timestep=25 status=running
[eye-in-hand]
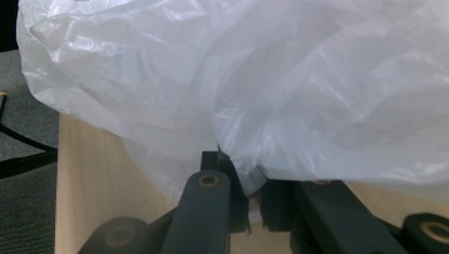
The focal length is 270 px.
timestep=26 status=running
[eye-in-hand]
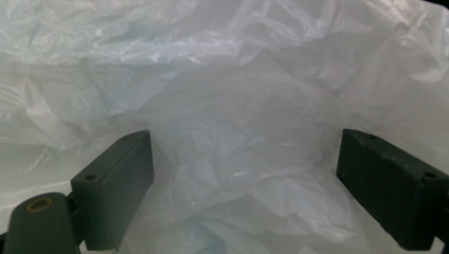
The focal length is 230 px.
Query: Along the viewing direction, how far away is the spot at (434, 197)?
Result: 6.2 centimetres or so.
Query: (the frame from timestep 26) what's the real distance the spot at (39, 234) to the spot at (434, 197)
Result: Around 9.7 centimetres, point to point.
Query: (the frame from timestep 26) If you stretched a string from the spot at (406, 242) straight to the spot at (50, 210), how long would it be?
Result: About 9.7 centimetres, straight-line.
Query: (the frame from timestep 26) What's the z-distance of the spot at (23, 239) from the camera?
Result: It's roughly 4.7 centimetres from the lens.
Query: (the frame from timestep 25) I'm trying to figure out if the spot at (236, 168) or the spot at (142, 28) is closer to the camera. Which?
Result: Should be the spot at (236, 168).
